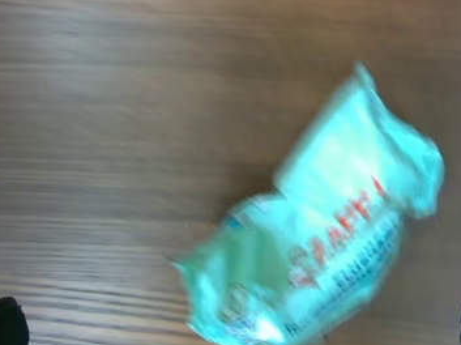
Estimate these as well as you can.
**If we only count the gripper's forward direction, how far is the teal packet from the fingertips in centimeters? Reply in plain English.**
The axial distance from the jaws to the teal packet is 4.5 cm.

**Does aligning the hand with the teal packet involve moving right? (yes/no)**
Yes

